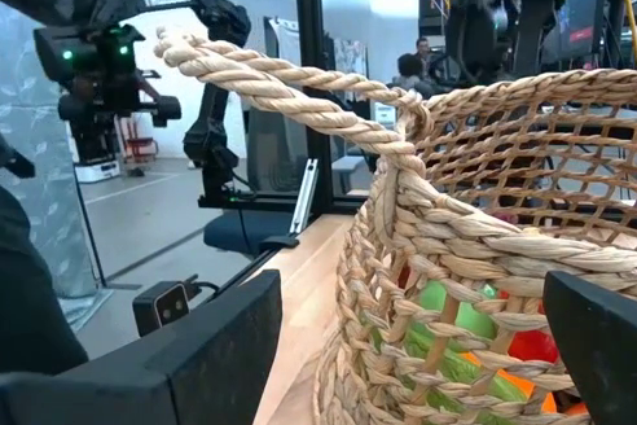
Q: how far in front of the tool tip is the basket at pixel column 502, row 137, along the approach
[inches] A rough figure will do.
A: About 11 in, forward only.
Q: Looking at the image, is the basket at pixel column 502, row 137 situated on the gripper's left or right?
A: The basket at pixel column 502, row 137? right.
